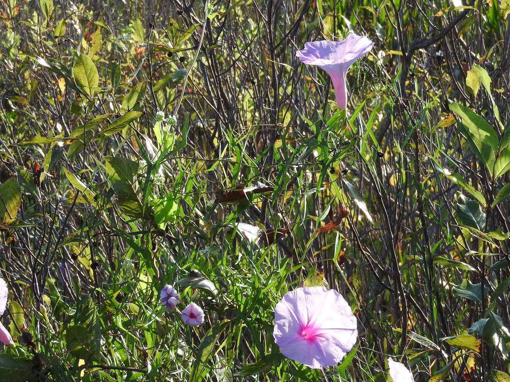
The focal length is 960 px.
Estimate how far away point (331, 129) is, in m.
0.889
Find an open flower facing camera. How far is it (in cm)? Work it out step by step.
Location: (314, 326)
Edge pixels: (278, 303), (350, 349)
Size in pixels = √((350 - 278)² + (349 - 303)²) = 85 px
Real size ≈ 7.0 cm
Distance = focal length × real size / size in pixels = 960 × 7.0 / 85 = 79.1 cm
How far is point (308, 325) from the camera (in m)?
0.780
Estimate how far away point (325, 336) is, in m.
0.780
